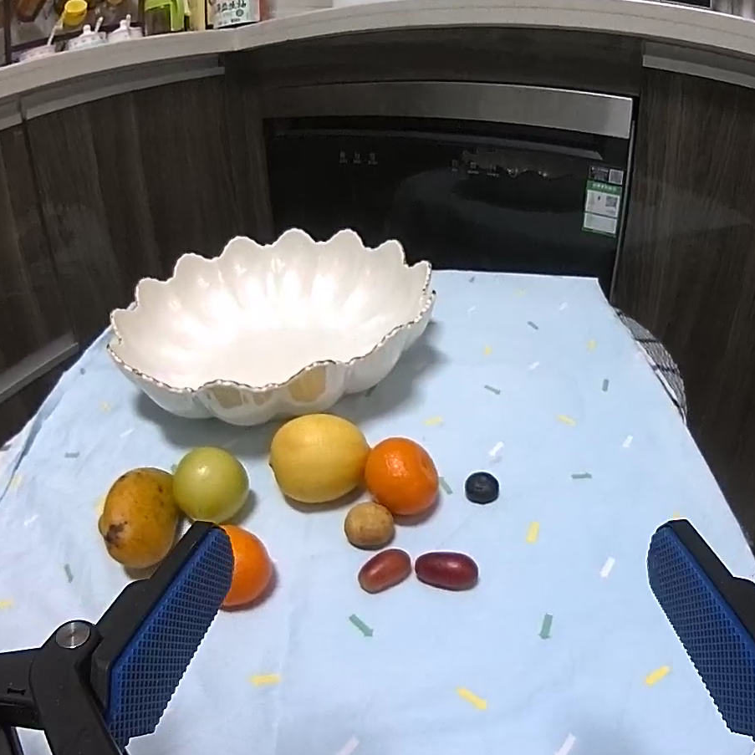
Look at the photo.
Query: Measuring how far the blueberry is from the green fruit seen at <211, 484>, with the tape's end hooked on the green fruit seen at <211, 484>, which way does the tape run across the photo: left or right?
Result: right
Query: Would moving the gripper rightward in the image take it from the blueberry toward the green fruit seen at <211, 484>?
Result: no
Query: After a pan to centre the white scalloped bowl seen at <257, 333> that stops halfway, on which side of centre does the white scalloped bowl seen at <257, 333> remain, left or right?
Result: left
